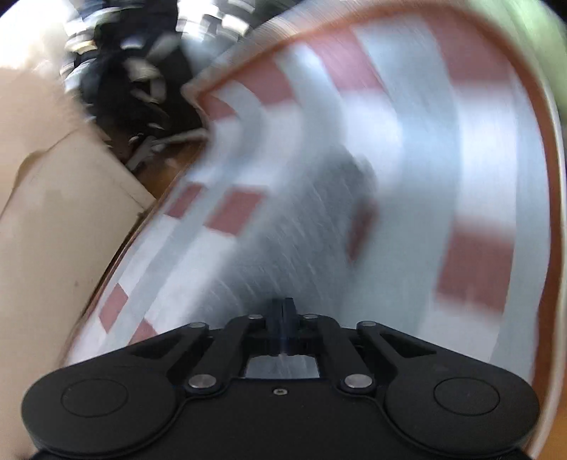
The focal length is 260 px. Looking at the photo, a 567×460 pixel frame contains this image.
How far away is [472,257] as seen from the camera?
145 mm

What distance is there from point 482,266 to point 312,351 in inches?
5.30

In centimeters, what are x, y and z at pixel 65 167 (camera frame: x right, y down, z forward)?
(-34.2, -13.0, 30.7)

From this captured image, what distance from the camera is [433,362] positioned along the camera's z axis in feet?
0.197

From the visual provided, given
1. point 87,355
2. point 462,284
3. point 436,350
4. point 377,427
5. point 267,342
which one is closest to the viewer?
point 377,427

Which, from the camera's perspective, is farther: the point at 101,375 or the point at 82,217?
the point at 82,217

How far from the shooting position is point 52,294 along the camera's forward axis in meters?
0.315

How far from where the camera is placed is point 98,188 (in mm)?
361

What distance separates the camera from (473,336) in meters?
0.124

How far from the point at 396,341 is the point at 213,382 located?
61 millimetres

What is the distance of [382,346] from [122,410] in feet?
0.241

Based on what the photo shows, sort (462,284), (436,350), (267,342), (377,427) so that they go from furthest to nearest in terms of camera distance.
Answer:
(462,284), (267,342), (436,350), (377,427)

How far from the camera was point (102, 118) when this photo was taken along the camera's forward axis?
1.185 feet

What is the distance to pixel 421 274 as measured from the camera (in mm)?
162

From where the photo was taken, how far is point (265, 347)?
0.310ft

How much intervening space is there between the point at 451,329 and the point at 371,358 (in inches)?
3.91

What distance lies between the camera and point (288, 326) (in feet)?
0.340

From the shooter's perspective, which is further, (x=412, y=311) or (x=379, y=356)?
(x=412, y=311)

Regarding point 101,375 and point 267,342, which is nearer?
point 101,375

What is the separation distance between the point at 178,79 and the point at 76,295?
0.392 metres

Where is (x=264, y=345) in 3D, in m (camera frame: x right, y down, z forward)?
(-0.005, 0.036, 0.094)

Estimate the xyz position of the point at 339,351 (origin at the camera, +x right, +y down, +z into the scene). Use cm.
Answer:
(1.8, 3.0, 7.2)

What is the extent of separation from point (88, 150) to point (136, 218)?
15.2cm
